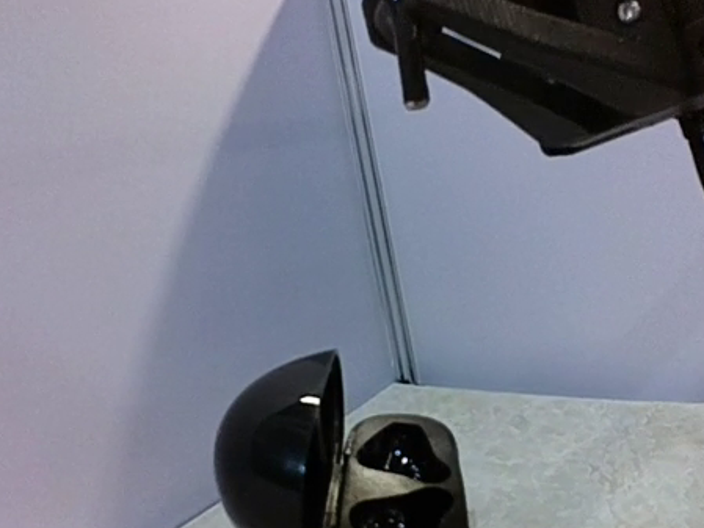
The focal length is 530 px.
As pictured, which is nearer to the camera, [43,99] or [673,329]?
[43,99]

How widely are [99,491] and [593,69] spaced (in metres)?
0.690

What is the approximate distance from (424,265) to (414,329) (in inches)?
5.45

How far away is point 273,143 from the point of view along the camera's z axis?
851mm

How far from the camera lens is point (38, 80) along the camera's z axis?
556 mm

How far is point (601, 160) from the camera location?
734 millimetres

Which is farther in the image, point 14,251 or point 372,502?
point 14,251

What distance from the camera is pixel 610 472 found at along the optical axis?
56.0 centimetres

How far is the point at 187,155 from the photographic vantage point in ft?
2.379

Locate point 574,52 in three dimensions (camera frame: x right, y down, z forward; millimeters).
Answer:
(52, -52, 114)

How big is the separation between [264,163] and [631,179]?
1.853 feet

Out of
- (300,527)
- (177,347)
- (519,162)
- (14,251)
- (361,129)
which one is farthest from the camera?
(361,129)

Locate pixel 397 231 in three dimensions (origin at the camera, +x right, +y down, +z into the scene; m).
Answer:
(0.087, -0.063, 1.018)

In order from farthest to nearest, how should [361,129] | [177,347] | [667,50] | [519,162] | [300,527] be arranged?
[361,129] > [519,162] > [177,347] > [667,50] > [300,527]

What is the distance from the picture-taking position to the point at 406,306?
1.045 metres

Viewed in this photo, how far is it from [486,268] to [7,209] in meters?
0.739

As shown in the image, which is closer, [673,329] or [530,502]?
[530,502]

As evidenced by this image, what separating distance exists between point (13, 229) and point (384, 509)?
2.011ft

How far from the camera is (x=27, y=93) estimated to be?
546 millimetres

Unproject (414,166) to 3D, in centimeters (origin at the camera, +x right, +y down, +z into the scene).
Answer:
(11.3, -17.7, 95.8)

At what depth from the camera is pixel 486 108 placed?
2.747 feet

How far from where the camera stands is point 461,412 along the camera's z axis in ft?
2.703

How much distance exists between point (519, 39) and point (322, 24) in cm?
92.9
